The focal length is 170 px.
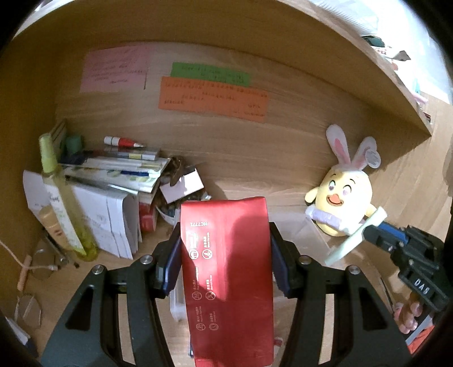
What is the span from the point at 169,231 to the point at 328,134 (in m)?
0.421

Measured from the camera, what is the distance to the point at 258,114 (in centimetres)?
32.2

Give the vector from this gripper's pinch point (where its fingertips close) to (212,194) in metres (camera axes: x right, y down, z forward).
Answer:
(-0.031, -0.006, 0.274)

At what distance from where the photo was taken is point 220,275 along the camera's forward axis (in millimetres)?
88

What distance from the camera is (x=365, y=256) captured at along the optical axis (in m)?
0.321

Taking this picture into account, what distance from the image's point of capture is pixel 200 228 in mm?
98

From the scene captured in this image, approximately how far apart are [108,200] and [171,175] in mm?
117

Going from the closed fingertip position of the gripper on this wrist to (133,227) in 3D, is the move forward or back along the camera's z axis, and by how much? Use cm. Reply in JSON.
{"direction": "forward", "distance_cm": 11.0}

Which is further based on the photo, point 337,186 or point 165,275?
point 337,186

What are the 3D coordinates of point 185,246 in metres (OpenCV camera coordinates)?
(-0.024, 0.038, 0.095)

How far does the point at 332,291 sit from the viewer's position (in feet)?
0.200

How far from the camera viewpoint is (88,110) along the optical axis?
24.3 cm

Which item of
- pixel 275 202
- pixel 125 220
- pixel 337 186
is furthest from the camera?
pixel 275 202

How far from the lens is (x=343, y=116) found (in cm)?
34.5

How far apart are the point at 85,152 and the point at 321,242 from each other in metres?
0.467

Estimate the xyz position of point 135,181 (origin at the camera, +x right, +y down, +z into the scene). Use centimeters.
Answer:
(-12.5, -0.2, 21.7)

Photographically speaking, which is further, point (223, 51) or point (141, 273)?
point (223, 51)

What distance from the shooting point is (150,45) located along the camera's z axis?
0.695ft

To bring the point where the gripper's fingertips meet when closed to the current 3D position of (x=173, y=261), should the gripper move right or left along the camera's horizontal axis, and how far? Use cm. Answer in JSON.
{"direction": "left", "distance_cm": 2.7}

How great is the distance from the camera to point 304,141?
0.373 m

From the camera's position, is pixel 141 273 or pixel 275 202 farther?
pixel 275 202

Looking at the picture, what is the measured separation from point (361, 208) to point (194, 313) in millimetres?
404

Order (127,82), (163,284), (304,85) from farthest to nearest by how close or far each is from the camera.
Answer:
(304,85)
(127,82)
(163,284)

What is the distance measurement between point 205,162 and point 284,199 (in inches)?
9.61

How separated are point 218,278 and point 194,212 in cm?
4.2

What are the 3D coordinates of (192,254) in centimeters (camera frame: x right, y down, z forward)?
(-1.9, 4.2, 9.3)

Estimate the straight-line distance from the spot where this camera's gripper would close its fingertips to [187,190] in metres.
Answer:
0.181
